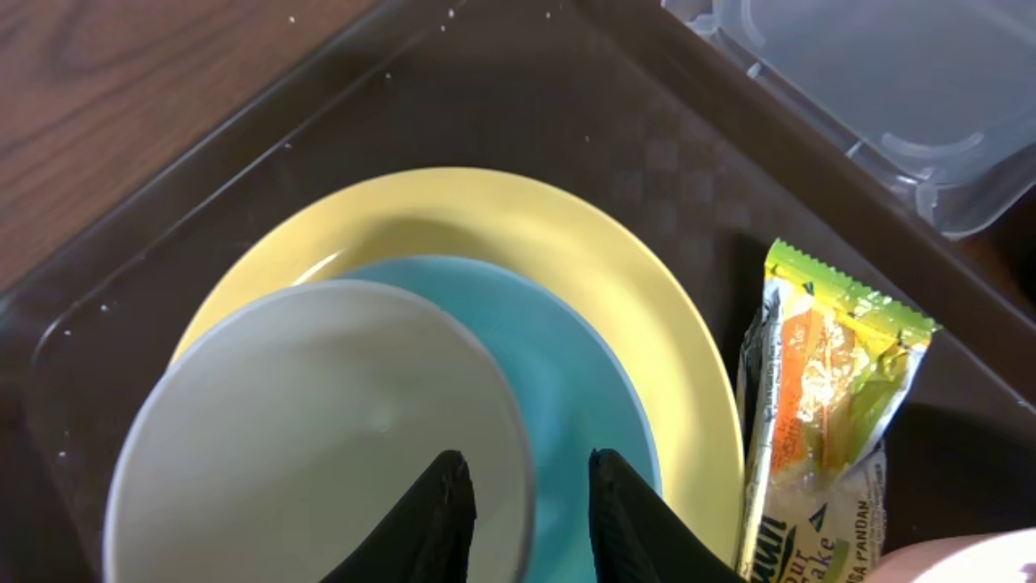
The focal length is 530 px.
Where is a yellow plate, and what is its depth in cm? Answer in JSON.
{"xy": [494, 217], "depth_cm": 18.2}
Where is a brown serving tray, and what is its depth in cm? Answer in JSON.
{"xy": [570, 94], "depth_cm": 20.5}
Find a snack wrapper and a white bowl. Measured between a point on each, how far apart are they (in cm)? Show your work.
Snack wrapper: pixel (836, 340), depth ≈ 15.7 cm
White bowl: pixel (335, 382), depth ≈ 12.4 cm
Difference across the image ≈ 13.9 cm
Depth difference = 15.7 − 12.4 = 3.3 cm
Total distance = √(difference across the image² + depth difference²) = √(13.9² + 3.3²) = 14.3 cm
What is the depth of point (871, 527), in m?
0.14
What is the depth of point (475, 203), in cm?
18.2
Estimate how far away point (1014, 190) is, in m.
0.17
